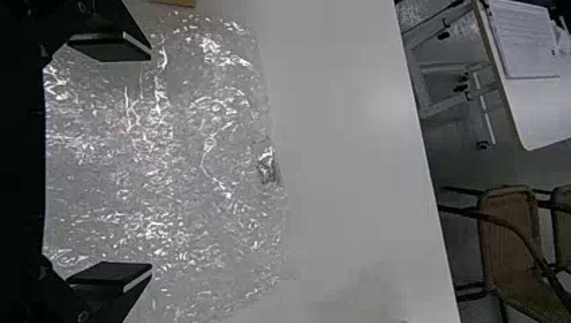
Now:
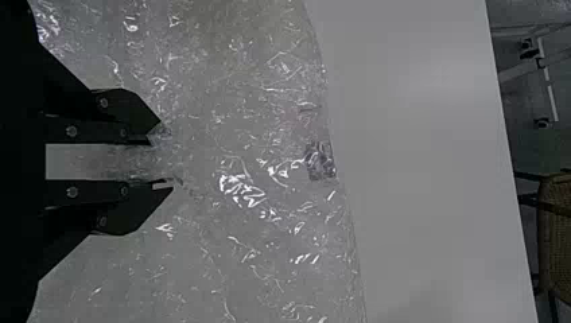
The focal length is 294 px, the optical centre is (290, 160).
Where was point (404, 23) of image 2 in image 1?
[343, 70]
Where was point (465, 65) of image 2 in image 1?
[391, 100]
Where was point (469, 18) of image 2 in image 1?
[393, 65]
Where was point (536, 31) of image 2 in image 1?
[471, 67]
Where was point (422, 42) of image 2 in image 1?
[356, 84]
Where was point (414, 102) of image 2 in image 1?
[351, 129]
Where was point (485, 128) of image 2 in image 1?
[408, 148]
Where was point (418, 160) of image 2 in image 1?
[355, 173]
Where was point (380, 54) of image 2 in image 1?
[324, 93]
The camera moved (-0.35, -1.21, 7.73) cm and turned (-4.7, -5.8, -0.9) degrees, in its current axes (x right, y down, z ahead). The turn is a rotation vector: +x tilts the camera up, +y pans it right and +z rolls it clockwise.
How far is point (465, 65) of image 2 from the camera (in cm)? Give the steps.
Same point in image 1: (391, 100)
Lens distortion: small
Corrected for the turn = (391, 100) rotated by (4.7, 5.8, 0.9) degrees = (429, 73)
Disparity in x = 429 − 465 = -36 px
Pixels from centre = 429 − 290 = 139 px
Depth = (focal length × move right − pixels from centre × move ahead) ÷ disparity = (294 × (-0.35) − 139 × 7.73) ÷ (-36) = (-102.9 − 1074.47) ÷ (-36) = -1177.37 ÷ (-36) = 32.7 cm
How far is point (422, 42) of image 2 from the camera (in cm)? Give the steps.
Same point in image 1: (356, 84)
Lens distortion: small
Corrected for the turn = (356, 84) rotated by (4.7, 5.8, 0.9) degrees = (392, 56)
Disparity in x = 392 − 422 = -30 px
Pixels from centre = 392 − 290 = 102 px
Depth = (focal length × move right − pixels from centre × move ahead) ÷ disparity = (294 × (-0.35) − 102 × 7.73) ÷ (-30) = (-102.9 − 788.46) ÷ (-30) = -891.36 ÷ (-30) = 29.7 cm
